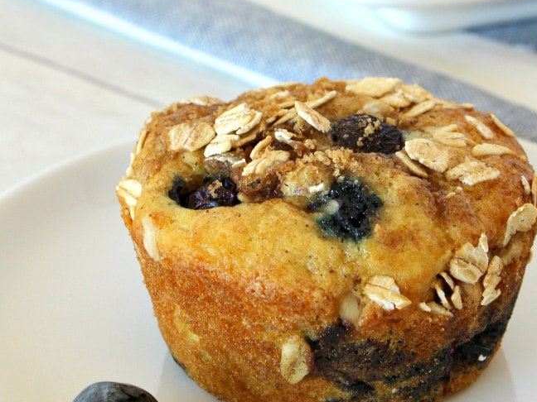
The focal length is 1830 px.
### what's the real distance the spot at pixel column 406, row 171 to the blueberry muffin near column 332, row 243
2.1 cm.

### Estimate the camera's range to the blueberry muffin near column 332, row 243.
29.3 cm.

### Is the spot at pixel column 535, row 372 more than 60 cm from where the picture was taken? Return a boolean.
False

### How far does the camera sit from the spot at pixel column 460, row 339?
30.1 cm.

### Could you tell me how far apart the spot at pixel column 535, row 372 and the spot at pixel column 460, row 339 really are?
1.7 cm.

